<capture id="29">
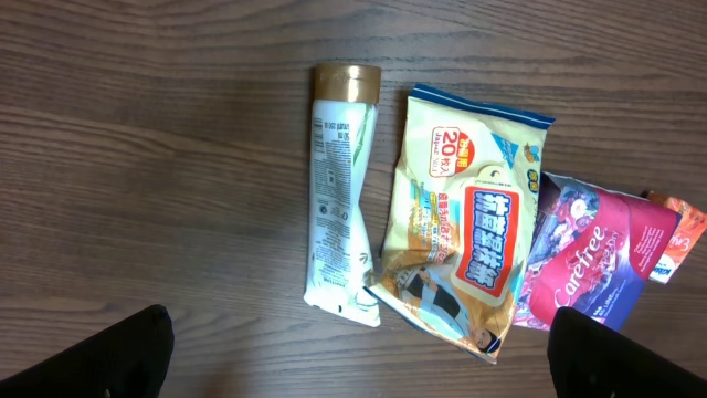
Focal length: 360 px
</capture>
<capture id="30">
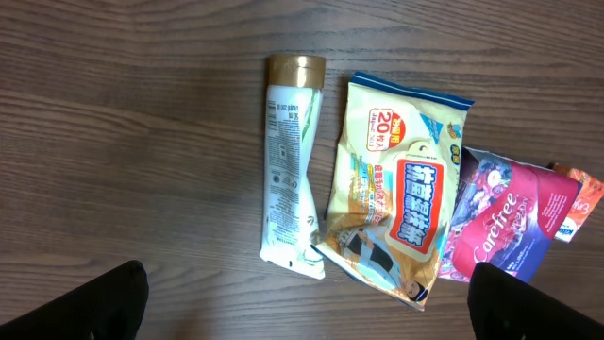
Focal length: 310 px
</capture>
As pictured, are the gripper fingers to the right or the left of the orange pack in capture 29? left
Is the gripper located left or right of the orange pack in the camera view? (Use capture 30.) left
